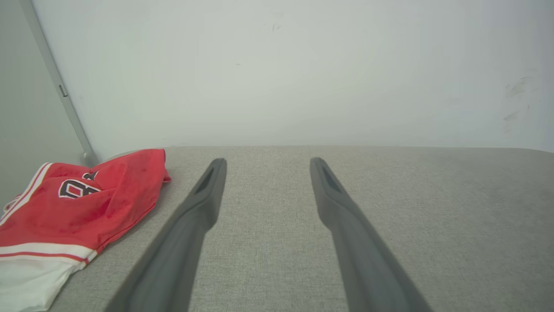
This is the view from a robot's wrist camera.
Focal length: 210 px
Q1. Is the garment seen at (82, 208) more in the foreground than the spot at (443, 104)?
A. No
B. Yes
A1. B

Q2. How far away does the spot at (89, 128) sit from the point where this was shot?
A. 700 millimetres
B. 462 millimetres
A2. A

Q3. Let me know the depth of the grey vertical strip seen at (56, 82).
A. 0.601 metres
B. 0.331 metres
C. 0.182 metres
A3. A

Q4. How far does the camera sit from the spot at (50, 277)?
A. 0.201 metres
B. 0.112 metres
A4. A

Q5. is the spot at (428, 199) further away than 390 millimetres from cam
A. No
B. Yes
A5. A

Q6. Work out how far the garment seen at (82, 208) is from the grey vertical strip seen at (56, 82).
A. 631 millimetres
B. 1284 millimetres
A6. A

